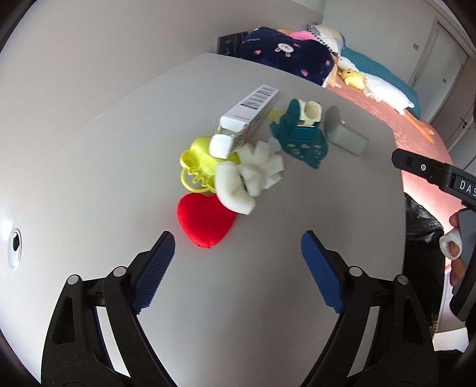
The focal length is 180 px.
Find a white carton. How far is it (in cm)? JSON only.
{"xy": [253, 116], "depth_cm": 16.2}
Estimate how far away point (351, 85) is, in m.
1.005
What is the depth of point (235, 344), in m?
0.105
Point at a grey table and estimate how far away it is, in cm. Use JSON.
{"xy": [268, 298], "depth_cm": 12.8}
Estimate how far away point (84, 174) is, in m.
0.166
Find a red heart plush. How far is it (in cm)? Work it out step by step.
Pixel: (204, 220)
Edge pixels: (181, 198), (224, 236)
Size in the image = sqrt((224 - 181)^2 + (236 - 198)^2) = 57 px
Actual size: about 4.5 cm
Depth = focal length * actual size / size in the image = 180 * 4.5 / 57 = 14.2 cm
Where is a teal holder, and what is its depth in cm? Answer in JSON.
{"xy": [300, 137], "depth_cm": 21.6}
